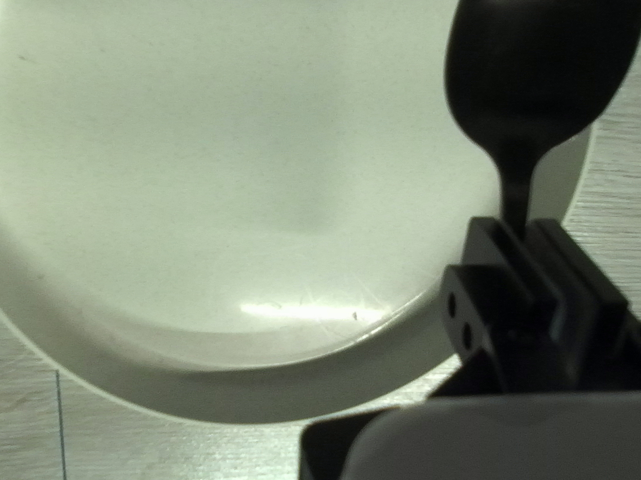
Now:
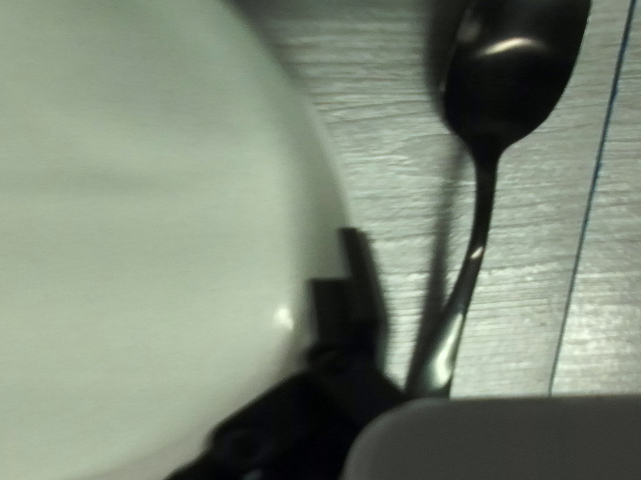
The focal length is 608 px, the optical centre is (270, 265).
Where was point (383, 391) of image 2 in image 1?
on the gripper
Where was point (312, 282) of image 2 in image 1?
on the gripper
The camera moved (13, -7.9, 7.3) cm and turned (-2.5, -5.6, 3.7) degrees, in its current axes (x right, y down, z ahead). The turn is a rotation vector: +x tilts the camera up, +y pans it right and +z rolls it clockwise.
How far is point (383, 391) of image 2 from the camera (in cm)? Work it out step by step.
Same point in image 1: it moves with the camera, so can't triangulate
Depth by eye ≈ 10.1 cm
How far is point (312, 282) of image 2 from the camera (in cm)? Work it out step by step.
Same point in image 1: it moves with the camera, so can't triangulate
Depth by eye ≈ 13.8 cm
